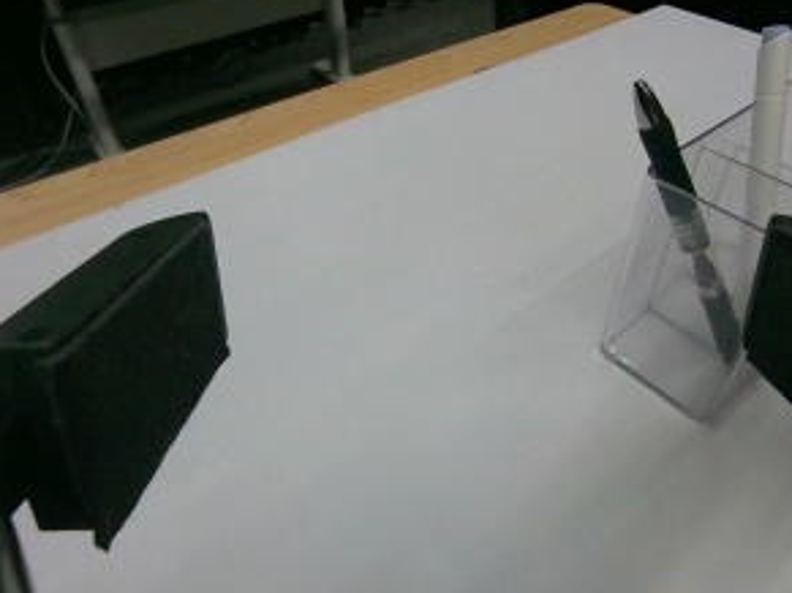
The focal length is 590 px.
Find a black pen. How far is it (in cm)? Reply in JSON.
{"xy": [654, 126], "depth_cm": 21.0}
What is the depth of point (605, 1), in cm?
127.1
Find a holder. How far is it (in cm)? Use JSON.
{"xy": [662, 333], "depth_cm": 25.1}
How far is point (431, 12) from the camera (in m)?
2.545
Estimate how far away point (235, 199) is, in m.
0.387
